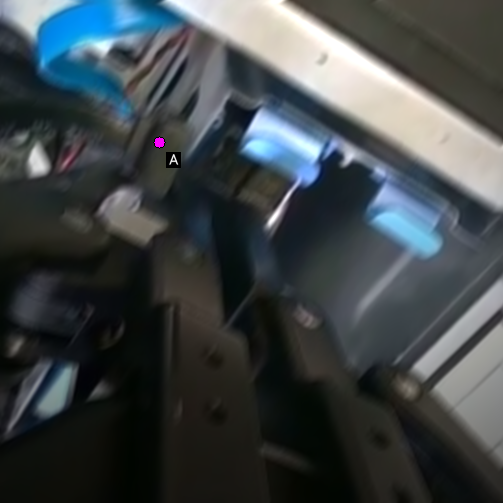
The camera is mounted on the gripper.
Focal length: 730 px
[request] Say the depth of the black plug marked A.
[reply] 13.6 cm, roughly.
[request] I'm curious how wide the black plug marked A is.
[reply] Probably around 1.0 cm.
